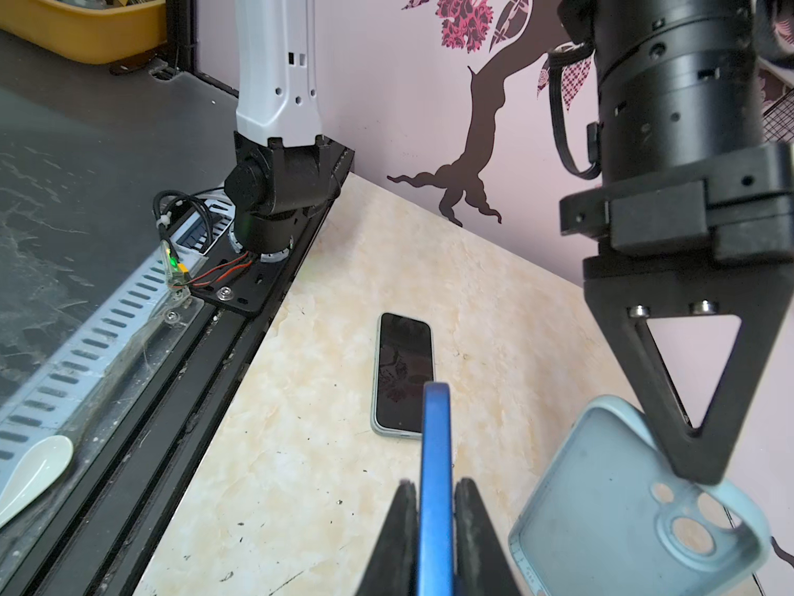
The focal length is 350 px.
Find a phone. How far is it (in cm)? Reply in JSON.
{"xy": [403, 363], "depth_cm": 42.1}
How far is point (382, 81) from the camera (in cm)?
60.7
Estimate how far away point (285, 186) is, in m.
0.338
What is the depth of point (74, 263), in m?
0.328
